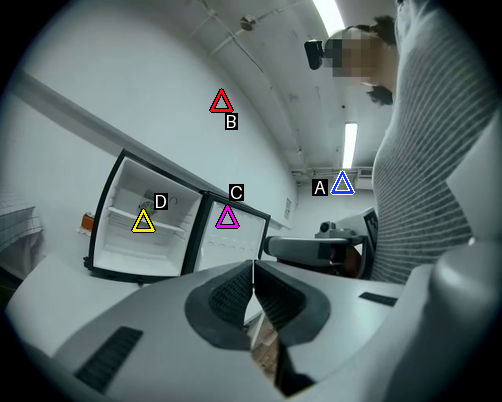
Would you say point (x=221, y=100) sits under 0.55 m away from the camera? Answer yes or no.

no

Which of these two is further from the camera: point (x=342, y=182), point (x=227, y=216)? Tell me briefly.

Looks like point (x=342, y=182).

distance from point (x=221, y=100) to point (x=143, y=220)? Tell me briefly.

Somewhere around 1.60 m.

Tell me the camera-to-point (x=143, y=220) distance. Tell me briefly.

That's 0.39 m.

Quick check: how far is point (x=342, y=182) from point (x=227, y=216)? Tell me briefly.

roughly 4.01 m

